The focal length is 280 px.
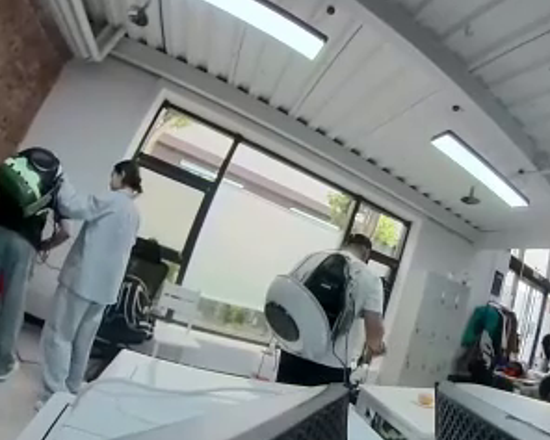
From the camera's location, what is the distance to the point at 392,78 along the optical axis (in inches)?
78.35

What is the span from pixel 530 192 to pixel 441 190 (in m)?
1.20

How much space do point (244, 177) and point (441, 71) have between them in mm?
2552

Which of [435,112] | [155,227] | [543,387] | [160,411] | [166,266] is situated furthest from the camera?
[155,227]

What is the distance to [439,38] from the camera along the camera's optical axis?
142.5 cm

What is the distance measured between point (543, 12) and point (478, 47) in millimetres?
475

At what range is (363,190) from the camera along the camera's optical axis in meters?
3.62

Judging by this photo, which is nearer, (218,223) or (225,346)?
(225,346)

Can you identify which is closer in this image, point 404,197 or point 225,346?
point 225,346

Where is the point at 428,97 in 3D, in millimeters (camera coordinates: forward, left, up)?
(1950, -1150, 1044)

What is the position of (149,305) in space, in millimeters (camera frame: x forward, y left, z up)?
(2554, 1145, -717)

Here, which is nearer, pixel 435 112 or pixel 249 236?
pixel 435 112

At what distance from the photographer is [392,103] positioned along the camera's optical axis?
224.3 cm

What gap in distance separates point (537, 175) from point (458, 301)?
2195 mm

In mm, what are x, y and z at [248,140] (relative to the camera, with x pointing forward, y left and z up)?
(3572, 353, 967)

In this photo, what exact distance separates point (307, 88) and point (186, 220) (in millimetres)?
1929

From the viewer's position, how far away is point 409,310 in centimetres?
315.9

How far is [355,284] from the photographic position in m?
1.34

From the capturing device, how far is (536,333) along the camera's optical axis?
10.808 ft

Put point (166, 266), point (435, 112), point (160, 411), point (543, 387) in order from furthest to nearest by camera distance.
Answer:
point (166, 266), point (435, 112), point (160, 411), point (543, 387)

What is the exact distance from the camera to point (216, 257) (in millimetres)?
3425

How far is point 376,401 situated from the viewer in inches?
51.17

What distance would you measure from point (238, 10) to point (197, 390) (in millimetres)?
1897
